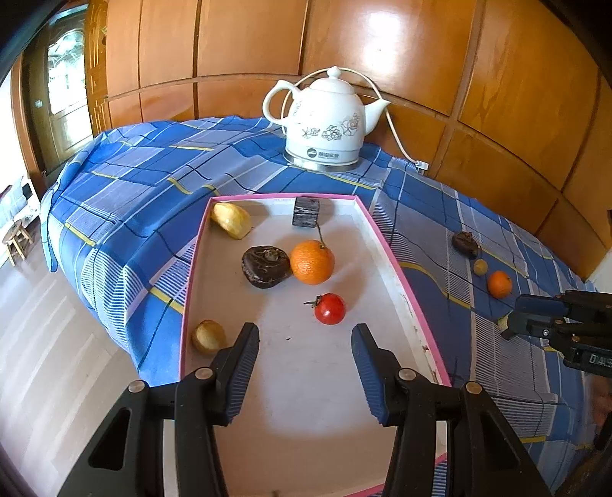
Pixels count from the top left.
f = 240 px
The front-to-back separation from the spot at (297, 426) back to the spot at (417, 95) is 24.5 cm.
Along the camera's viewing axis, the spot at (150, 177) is 35.7 cm out.
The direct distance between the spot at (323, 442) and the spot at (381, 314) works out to 12.7 cm.
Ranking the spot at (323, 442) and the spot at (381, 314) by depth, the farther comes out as the spot at (381, 314).
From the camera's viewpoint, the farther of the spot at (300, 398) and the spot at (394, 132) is the spot at (394, 132).
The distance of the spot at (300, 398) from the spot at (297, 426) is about 2.2 cm.
